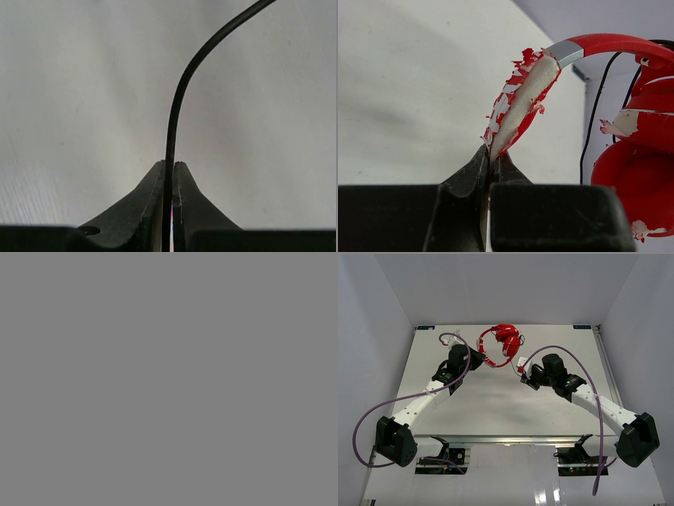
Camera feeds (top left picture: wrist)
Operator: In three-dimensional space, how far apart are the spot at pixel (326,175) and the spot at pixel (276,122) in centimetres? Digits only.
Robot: 7.8
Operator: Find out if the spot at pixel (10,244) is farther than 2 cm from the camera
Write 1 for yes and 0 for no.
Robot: 1
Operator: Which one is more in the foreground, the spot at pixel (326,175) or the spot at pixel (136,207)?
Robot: spot at pixel (136,207)
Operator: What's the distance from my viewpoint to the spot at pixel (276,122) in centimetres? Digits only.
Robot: 34.0
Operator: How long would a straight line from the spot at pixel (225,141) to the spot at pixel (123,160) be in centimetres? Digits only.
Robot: 10.0
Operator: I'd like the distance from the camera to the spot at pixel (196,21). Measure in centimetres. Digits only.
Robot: 34.1
